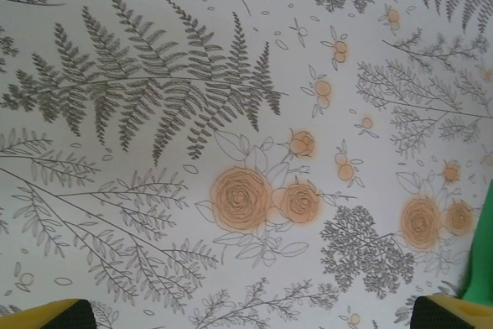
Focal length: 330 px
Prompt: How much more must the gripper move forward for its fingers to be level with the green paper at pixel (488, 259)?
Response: 15.1 centimetres

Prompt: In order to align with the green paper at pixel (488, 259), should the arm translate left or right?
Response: Right

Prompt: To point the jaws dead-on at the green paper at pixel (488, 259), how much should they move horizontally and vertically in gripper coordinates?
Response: Right: 20.1 centimetres; down: 9.7 centimetres

